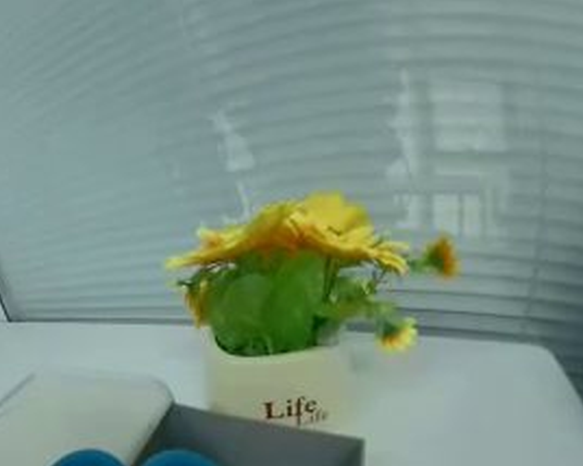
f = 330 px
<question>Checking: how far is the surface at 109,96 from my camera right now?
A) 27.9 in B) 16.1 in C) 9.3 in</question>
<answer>B) 16.1 in</answer>
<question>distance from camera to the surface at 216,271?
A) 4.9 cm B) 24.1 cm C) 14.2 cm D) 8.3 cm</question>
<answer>B) 24.1 cm</answer>
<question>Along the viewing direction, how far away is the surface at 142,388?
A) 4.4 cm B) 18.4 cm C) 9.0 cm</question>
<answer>B) 18.4 cm</answer>
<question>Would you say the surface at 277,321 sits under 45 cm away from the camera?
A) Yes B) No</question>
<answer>A) Yes</answer>
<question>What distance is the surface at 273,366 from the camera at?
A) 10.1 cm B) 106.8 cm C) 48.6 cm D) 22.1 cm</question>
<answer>D) 22.1 cm</answer>
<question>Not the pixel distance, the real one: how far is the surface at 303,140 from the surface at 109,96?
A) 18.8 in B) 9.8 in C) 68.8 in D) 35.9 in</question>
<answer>B) 9.8 in</answer>
